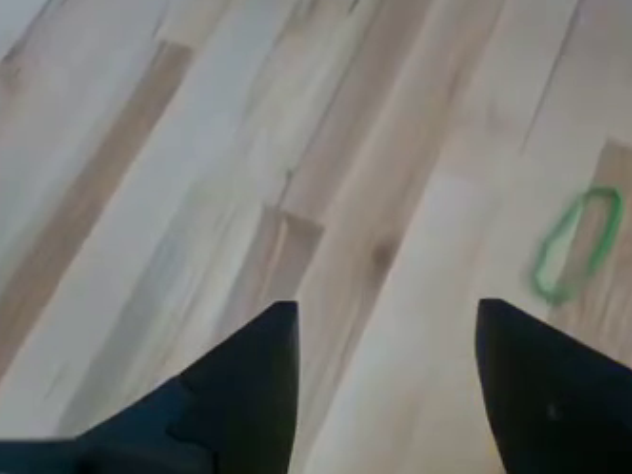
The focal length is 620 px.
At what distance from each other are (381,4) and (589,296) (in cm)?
23.2

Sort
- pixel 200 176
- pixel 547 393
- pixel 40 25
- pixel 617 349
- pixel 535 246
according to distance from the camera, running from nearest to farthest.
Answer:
pixel 547 393, pixel 617 349, pixel 535 246, pixel 200 176, pixel 40 25

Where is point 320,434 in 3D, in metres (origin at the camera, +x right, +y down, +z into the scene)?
(0.003, 0.102, 0.319)

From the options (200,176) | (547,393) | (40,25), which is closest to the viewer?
(547,393)

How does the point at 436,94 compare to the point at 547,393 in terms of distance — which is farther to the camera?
the point at 436,94

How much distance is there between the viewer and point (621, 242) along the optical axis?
336 millimetres

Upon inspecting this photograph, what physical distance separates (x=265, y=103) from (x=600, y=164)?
20.8cm

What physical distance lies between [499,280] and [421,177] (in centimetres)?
7.6

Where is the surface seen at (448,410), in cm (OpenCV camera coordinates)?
(6.8, 8.9, 31.6)

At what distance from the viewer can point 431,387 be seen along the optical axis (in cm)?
32.1

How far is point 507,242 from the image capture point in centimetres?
34.4

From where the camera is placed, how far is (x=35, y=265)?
372mm

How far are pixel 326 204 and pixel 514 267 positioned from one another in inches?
4.45

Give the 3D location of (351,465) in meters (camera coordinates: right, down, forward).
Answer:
(0.018, 0.115, 0.312)

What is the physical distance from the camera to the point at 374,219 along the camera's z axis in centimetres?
35.8

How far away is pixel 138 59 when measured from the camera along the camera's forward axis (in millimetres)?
419

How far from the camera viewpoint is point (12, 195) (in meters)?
0.391

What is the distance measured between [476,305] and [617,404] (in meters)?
0.272

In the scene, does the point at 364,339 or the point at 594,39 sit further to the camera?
the point at 594,39

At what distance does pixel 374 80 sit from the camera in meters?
0.392

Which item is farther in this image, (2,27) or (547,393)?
(2,27)

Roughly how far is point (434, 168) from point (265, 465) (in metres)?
0.305

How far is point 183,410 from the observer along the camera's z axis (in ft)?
0.222
